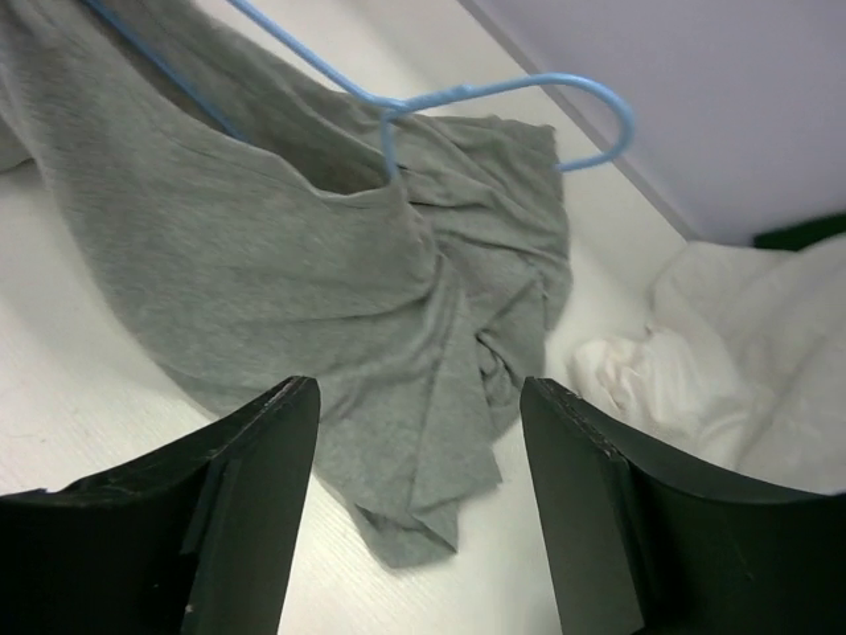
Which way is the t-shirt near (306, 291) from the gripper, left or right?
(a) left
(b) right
(a)
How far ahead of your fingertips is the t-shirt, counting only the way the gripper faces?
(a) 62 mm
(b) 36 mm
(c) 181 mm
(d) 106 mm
(c)
